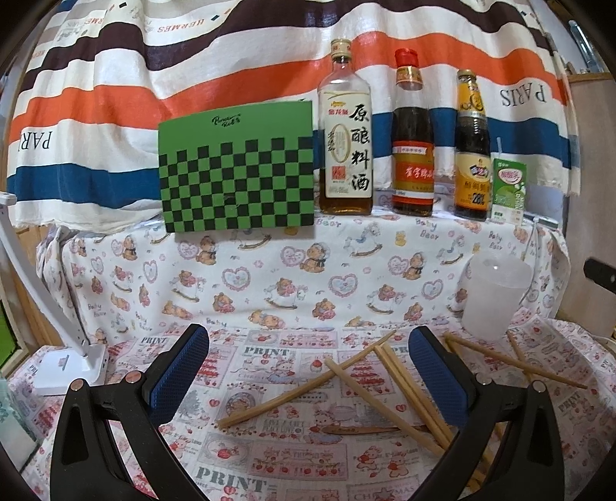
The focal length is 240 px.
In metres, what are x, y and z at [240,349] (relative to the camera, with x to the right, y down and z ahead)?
(-0.082, 0.119, 0.262)

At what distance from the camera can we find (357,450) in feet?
0.43

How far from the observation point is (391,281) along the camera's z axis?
290 mm

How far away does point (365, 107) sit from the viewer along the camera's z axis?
250 millimetres

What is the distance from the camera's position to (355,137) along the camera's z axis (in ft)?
0.86

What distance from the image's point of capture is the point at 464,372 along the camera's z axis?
6.1cm

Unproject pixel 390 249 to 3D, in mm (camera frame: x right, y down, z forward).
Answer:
(100, -2, 276)

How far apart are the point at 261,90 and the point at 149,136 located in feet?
0.60

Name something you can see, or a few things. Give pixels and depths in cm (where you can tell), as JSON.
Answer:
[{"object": "green drink carton", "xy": [509, 189]}, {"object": "green checkered box", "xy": [239, 170], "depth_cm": 22.2}, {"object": "clear cooking-wine bottle", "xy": [347, 143]}, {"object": "yellow-labelled dark sauce bottle", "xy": [472, 154], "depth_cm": 25.9}, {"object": "light wooden chopsticks", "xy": [307, 388], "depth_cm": 20.0}, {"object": "bear-printed tablecloth", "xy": [269, 278], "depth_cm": 28.2}]

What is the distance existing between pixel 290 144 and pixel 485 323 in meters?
0.32

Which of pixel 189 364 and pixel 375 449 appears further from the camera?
pixel 375 449

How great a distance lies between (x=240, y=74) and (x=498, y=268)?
0.47 metres

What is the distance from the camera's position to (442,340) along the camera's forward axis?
0.26 meters

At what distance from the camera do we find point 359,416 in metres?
0.17

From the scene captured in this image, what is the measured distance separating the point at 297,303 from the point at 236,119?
226mm

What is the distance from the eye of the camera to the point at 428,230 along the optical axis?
0.886 ft

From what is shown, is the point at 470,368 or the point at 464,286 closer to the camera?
the point at 470,368

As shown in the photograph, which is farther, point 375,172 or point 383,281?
point 375,172
